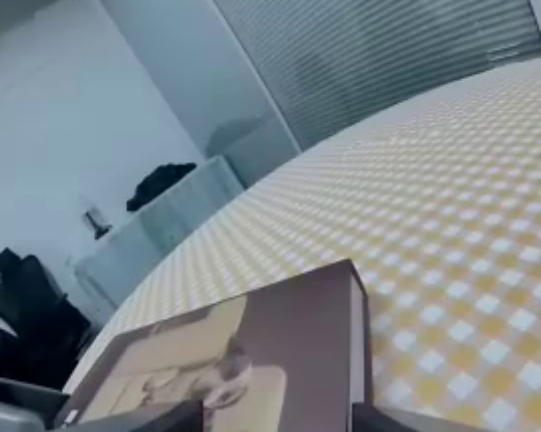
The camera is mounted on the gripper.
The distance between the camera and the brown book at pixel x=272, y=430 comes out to 93 mm.
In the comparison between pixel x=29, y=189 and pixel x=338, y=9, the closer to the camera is pixel x=338, y=9.
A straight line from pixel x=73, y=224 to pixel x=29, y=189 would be 423 mm long.
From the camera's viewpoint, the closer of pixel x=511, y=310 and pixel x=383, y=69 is pixel x=511, y=310.
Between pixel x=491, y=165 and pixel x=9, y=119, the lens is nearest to pixel x=491, y=165.
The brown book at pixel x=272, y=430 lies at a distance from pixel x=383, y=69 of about 1066 mm.
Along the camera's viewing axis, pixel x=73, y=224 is 2082 mm out.
